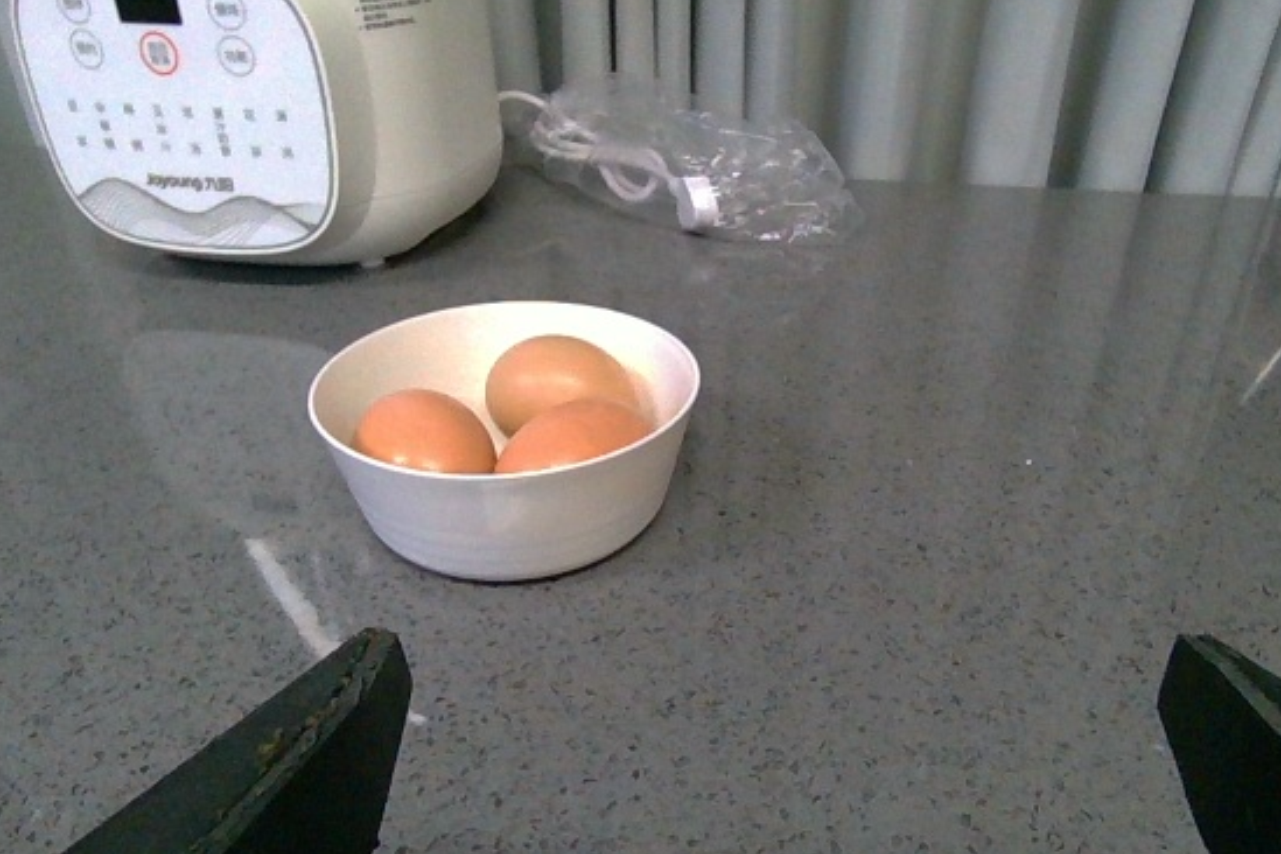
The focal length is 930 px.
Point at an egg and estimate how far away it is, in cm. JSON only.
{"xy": [418, 428], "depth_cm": 26.8}
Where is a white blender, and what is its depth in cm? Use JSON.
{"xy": [257, 54], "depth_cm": 40.6}
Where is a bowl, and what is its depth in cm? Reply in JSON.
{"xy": [547, 521], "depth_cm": 25.4}
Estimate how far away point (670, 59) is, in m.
0.659
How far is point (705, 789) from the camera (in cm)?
21.4
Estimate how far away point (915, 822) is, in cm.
20.8
